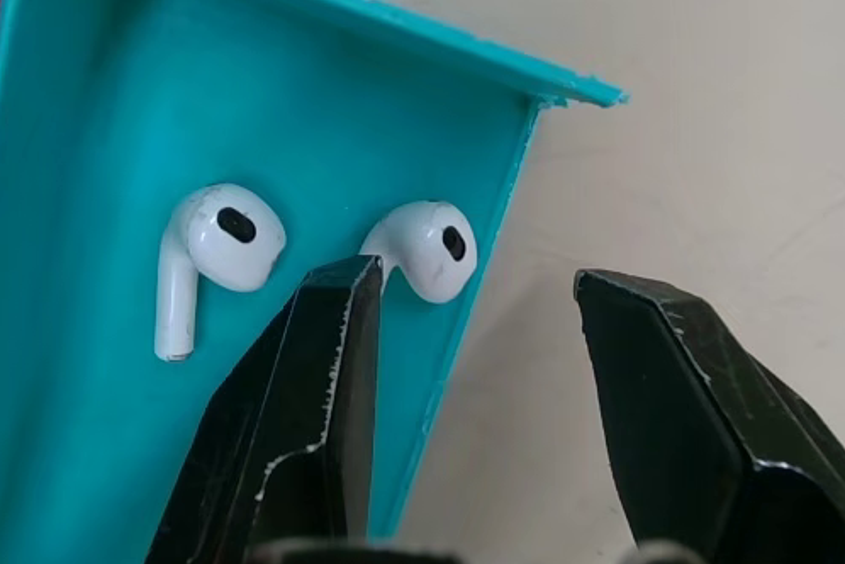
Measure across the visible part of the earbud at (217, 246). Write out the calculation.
True size ≈ 2.4 cm
Opposite edges: (156, 305), (264, 202)
Size in pixels = √((264 − 156)² + (305 − 202)²) = 149 px
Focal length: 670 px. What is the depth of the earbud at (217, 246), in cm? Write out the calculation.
Depth = focal length × true size ÷ size in pixels = 670 × 2.4 ÷ 149 = 10.8 cm
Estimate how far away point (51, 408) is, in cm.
11.1
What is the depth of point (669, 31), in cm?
11.8
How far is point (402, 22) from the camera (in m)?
0.078
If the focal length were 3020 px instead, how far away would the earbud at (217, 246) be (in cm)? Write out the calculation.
Depth = focal length × true size ÷ size in pixels = 3020 × 2.4 ÷ 149 = 48.6 cm
